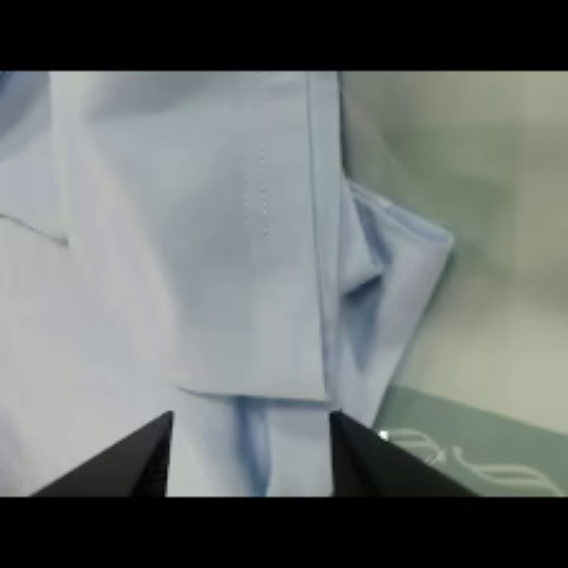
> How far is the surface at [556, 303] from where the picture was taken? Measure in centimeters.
about 14.6 cm
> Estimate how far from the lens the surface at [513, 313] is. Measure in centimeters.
about 15.5 cm
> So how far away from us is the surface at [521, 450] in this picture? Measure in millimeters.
about 165 mm
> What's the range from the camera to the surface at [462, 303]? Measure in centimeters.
about 16.4 cm
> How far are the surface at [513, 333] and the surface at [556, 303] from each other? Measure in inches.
about 0.6 in
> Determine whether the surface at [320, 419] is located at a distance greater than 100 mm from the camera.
yes
